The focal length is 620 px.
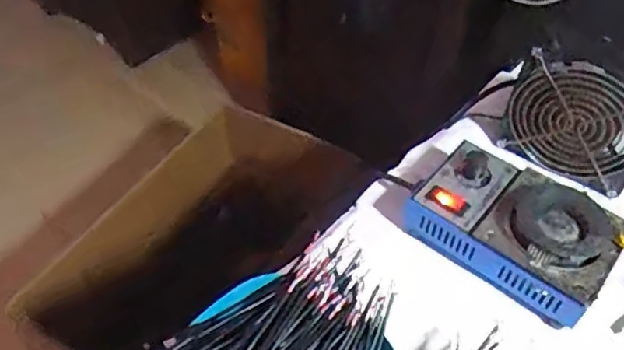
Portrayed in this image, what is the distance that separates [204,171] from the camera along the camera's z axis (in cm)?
107.0

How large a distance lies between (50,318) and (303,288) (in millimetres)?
612

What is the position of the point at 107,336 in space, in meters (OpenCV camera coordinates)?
(-0.303, 0.239, 0.928)

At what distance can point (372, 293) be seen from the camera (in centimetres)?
42.4

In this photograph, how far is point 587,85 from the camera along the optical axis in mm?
501

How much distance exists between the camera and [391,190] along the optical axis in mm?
535

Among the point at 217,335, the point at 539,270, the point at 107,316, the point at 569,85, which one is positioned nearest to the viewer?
the point at 217,335

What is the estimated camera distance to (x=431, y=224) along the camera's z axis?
480 mm

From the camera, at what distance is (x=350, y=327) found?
1.347 ft

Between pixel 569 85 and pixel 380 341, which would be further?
pixel 569 85

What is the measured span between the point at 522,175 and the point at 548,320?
0.12 metres

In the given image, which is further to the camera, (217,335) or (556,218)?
(556,218)

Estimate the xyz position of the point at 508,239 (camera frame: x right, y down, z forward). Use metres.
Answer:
(0.148, 0.049, 0.462)

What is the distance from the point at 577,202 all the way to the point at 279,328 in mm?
243

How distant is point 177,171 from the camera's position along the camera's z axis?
107.2 cm

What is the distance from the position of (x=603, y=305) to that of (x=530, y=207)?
0.310 ft

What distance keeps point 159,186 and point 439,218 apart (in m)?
0.70

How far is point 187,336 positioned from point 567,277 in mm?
265

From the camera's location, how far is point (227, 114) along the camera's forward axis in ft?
3.35

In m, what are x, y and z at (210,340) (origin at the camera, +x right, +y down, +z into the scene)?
(-0.064, 0.105, 0.396)

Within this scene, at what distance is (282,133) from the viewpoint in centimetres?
102.3

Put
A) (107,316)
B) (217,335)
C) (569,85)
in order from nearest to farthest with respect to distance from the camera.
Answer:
1. (217,335)
2. (569,85)
3. (107,316)

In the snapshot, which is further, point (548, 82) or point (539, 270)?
point (548, 82)
